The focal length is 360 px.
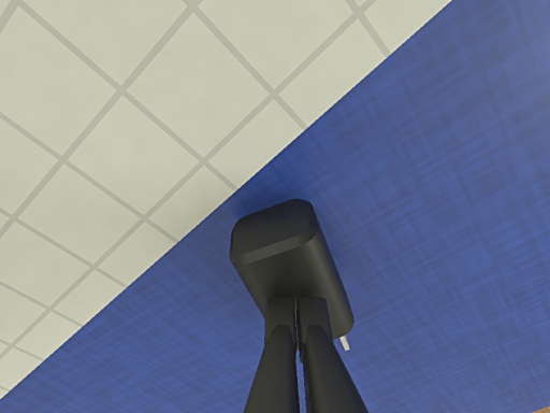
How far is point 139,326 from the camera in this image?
133 mm

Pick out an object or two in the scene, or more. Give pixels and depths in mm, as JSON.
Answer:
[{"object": "plug", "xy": [289, 260], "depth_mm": 92}]

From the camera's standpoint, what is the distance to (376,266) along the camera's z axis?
0.123 metres

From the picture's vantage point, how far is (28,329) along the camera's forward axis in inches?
5.11

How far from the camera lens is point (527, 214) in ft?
0.379

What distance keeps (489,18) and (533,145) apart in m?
0.040

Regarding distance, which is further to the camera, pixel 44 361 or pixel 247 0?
pixel 44 361

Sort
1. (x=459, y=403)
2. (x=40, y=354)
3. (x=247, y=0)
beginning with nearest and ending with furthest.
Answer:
(x=247, y=0) → (x=40, y=354) → (x=459, y=403)

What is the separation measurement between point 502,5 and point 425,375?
142mm

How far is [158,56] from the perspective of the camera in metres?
0.085

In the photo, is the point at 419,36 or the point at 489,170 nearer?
the point at 419,36

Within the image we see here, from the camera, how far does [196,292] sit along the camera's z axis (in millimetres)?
125

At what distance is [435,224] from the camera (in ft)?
0.379

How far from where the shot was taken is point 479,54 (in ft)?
0.293

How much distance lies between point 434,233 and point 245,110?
0.072 metres

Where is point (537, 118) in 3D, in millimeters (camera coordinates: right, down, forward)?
(72, -24, 99)

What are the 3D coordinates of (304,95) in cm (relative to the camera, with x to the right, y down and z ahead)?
(0.7, -2.8, 9.2)

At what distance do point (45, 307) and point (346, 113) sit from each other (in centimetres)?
11.8
